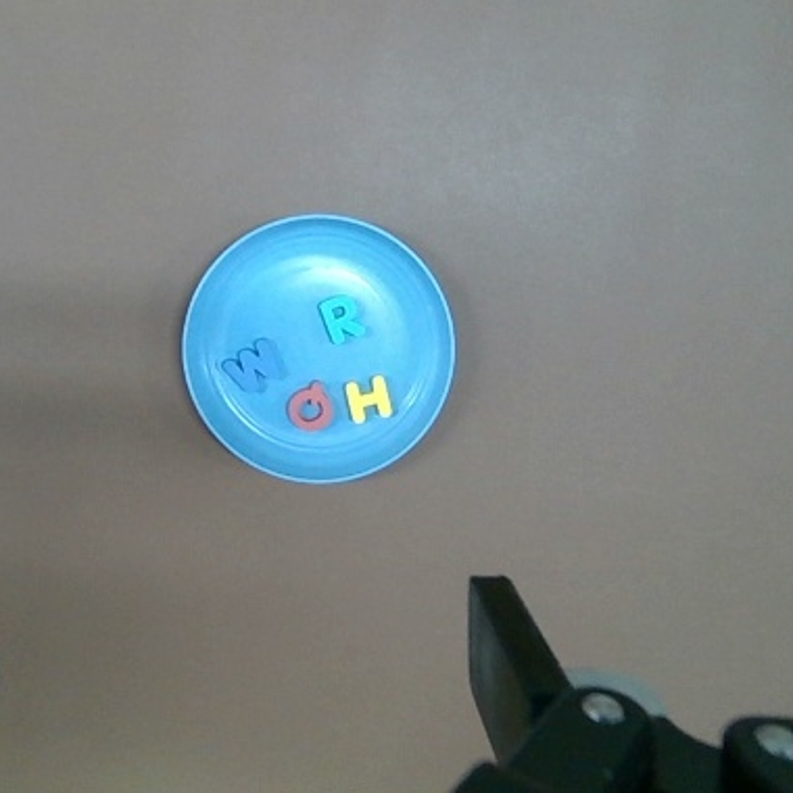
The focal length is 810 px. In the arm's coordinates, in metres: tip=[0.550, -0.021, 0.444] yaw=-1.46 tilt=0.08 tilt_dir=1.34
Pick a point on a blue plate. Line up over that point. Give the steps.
Blue plate: at (316, 324)
Going straight down, the gripper lands at: (311, 322)
Error right in the picture ≈ 0.003 m
Error up in the picture ≈ -0.001 m
Picture right, in the arm's axes = (cos(yaw), sin(yaw)) = (cos(-1.46), sin(-1.46)) = (0.111, -0.994)
Picture up, in the arm's axes = (-sin(yaw), cos(yaw)) = (0.994, 0.111)
Move = error right · picture right + error up · picture up = 0.003 · (0.111, -0.994) + (-0.001) · (0.994, 0.111) = (-0.001, -0.003) m
Target = tip + move = (0.550, -0.021) + (-0.001, -0.003) = (0.549, -0.024) m
Length of the move = √((-0.001)² + (-0.003)²) = 0.003 m
Already lined up (within 0.02 m)? 0.003 < 0.02, so yes
